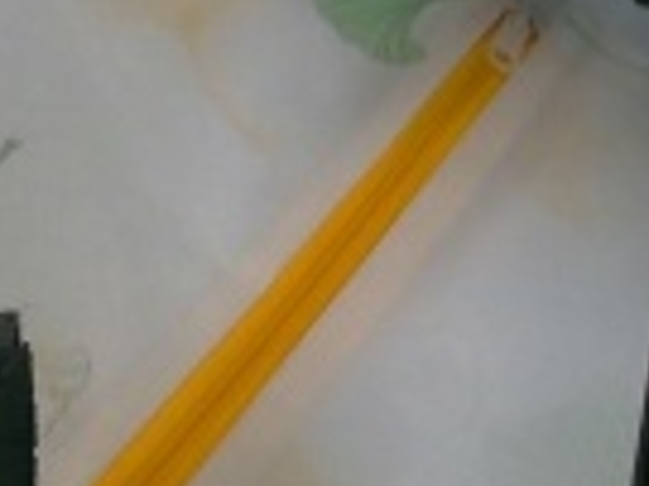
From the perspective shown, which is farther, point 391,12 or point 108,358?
point 391,12

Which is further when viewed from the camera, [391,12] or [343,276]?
[391,12]

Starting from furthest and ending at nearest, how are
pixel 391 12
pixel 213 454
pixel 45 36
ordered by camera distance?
pixel 391 12 → pixel 45 36 → pixel 213 454

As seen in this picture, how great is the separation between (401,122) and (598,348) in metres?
0.066

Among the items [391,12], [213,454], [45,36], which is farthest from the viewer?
[391,12]

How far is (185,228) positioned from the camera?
0.202 meters

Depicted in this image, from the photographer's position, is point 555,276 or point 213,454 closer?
point 213,454

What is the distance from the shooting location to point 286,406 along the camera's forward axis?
7.41 inches

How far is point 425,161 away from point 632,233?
0.052 metres

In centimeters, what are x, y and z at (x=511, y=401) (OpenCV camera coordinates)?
(3.7, 3.2, 20.8)

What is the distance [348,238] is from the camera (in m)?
0.216

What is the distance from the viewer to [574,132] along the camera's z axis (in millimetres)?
261

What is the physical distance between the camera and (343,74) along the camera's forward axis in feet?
0.797

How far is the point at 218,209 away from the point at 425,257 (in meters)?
0.045

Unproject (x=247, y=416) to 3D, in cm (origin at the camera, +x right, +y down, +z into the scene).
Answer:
(-1.4, 3.1, 18.4)

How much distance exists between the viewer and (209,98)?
22.4 cm

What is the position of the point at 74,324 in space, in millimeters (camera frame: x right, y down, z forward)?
(-44, 15, 182)

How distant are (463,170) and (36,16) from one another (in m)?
0.099

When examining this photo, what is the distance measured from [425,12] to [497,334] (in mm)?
92

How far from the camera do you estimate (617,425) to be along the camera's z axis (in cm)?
21.4

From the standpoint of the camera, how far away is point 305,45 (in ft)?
0.800

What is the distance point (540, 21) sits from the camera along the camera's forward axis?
0.281 meters

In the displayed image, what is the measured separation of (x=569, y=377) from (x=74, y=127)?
0.369 ft
